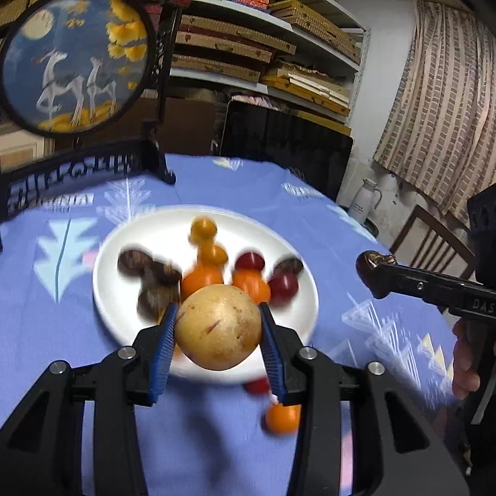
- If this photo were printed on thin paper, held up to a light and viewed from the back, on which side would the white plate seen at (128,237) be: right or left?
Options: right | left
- right
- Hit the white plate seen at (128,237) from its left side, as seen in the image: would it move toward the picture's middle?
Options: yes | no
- yes
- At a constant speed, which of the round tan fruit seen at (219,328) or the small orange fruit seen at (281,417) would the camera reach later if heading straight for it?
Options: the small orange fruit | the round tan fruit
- the small orange fruit
